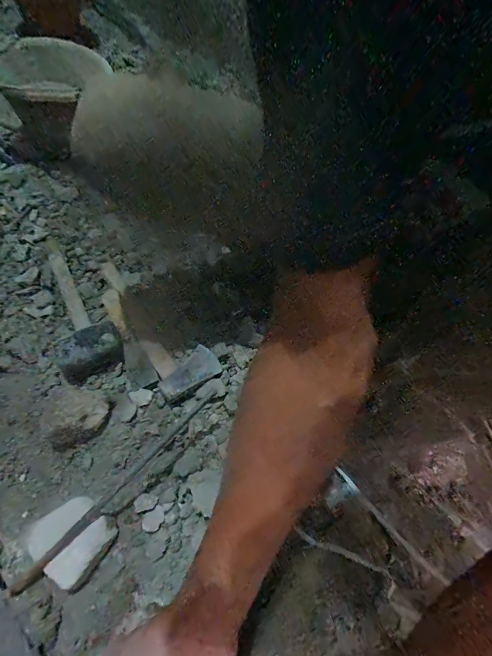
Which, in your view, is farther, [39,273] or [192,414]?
[39,273]

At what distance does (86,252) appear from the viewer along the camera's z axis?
2.212 feet

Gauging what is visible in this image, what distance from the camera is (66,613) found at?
1.167 ft

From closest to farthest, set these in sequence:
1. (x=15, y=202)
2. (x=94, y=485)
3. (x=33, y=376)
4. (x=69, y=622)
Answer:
(x=69, y=622)
(x=94, y=485)
(x=33, y=376)
(x=15, y=202)

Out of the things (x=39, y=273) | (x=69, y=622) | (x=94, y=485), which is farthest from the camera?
(x=39, y=273)

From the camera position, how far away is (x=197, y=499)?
1.396 ft

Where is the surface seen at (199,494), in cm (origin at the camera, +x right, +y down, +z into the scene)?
(-6.3, 22.5, 42.9)

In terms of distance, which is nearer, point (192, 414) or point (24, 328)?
point (192, 414)

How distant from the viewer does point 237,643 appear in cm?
32.0

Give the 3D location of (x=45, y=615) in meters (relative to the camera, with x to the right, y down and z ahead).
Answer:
(-0.222, 0.320, 0.352)

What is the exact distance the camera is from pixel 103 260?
661mm

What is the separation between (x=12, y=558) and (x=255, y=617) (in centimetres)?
30.0

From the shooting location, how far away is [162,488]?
433 mm

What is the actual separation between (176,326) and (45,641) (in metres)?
0.405

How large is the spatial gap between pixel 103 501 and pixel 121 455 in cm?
5.8

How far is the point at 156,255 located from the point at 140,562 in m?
0.534

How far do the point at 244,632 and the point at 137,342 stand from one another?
382 mm

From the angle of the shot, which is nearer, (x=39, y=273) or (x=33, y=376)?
(x=33, y=376)

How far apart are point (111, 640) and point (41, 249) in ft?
2.143

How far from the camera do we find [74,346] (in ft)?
1.579

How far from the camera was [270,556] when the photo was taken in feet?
1.224

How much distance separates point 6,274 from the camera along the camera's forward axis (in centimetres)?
63.1

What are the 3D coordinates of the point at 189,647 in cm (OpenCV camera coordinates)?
(-5.9, 33.1, 32.9)
